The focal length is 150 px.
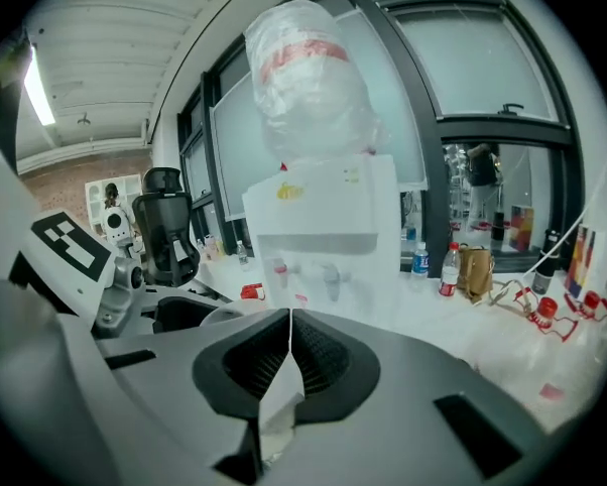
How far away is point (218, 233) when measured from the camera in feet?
5.738

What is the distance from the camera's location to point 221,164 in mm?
1281

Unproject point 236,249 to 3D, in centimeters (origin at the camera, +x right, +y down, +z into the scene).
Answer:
(-70.3, 7.2, 151.5)

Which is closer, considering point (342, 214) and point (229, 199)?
point (342, 214)

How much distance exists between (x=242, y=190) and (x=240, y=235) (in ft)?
1.733

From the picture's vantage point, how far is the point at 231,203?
4.453ft

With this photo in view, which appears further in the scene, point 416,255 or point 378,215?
point 416,255

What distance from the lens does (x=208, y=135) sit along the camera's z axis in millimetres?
1168

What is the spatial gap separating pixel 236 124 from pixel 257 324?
1.515 metres

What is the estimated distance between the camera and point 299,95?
0.210m

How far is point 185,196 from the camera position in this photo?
995 mm

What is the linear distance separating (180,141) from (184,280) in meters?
2.028

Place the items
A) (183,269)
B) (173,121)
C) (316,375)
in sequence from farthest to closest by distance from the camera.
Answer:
(173,121)
(183,269)
(316,375)

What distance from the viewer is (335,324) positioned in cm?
8.4

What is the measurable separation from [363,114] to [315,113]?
92 mm

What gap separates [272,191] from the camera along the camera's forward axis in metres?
0.255

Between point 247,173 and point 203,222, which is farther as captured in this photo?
point 203,222

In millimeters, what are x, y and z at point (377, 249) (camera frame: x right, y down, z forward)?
(98, 9, 192)

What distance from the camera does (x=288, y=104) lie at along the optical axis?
0.223 m

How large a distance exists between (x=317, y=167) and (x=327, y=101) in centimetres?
15.1

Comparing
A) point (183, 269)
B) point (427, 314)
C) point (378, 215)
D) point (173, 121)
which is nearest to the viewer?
point (378, 215)

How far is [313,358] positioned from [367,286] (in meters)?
0.167

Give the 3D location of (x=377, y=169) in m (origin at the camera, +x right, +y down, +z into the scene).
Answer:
(0.088, -0.085, 0.159)
